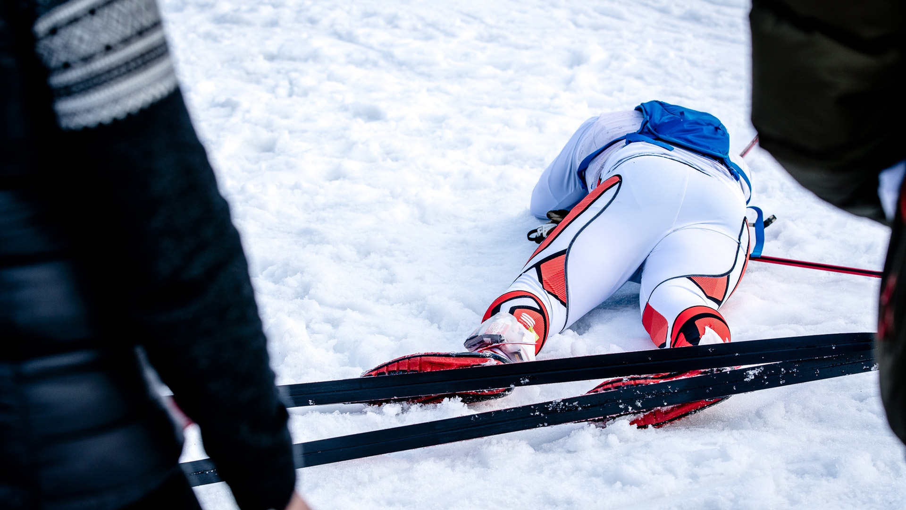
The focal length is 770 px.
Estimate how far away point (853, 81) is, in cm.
81.4
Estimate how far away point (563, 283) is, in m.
1.770
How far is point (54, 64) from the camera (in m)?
0.713
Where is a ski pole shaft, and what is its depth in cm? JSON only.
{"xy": [817, 266], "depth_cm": 199.9}
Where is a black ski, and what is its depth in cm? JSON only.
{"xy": [561, 413], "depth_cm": 143.7}
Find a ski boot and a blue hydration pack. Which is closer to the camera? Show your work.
Ski boot: pixel (479, 354), depth: about 159.3 cm
Blue hydration pack: pixel (687, 137), depth: about 198.0 cm
Compare the depths: 159.3 < 198.0
Answer: ski boot
